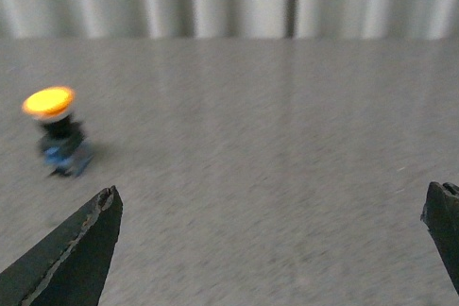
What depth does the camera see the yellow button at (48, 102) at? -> 32.2 centimetres
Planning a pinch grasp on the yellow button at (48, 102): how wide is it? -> 4.0 centimetres
